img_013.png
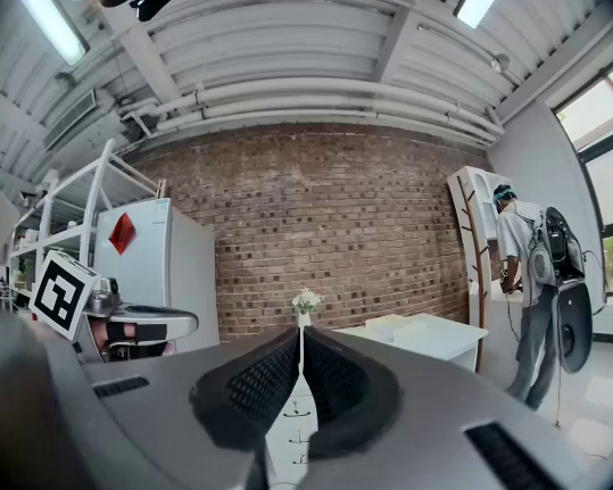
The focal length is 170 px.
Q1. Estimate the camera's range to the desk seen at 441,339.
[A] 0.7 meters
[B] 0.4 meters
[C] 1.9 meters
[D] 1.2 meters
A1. [A] 0.7 meters

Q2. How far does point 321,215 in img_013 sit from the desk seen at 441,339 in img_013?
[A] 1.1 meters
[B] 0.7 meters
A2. [A] 1.1 meters

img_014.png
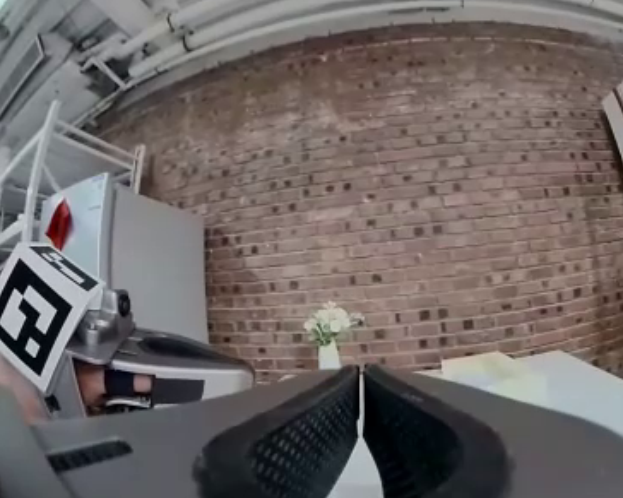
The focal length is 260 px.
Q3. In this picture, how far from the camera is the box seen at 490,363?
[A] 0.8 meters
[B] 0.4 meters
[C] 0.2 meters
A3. [A] 0.8 meters

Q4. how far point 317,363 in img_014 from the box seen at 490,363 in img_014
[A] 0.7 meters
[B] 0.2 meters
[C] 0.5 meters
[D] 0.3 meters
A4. [A] 0.7 meters

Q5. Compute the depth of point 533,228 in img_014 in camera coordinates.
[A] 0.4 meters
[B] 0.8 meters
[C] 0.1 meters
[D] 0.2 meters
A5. [B] 0.8 meters

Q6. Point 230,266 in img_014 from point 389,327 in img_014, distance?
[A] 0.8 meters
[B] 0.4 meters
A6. [A] 0.8 meters

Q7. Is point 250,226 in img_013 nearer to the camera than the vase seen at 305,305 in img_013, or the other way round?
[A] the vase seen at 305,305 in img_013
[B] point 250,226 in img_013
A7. [A] the vase seen at 305,305 in img_013

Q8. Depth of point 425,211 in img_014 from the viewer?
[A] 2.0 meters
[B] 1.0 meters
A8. [B] 1.0 meters

